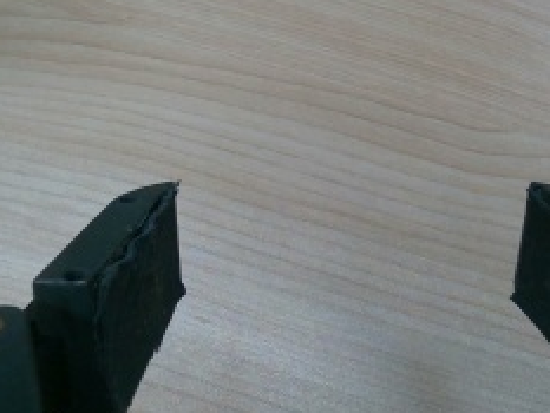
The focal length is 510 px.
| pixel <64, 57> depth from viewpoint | 19.7 cm |
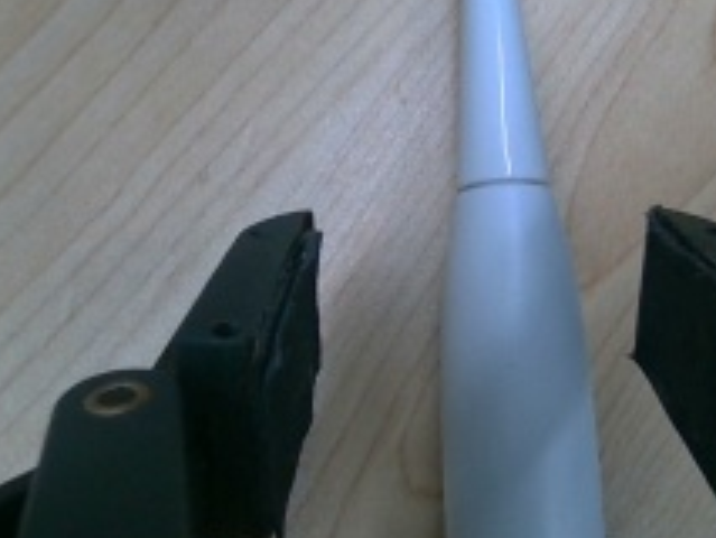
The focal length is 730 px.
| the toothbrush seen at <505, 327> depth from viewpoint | 10.8 cm |
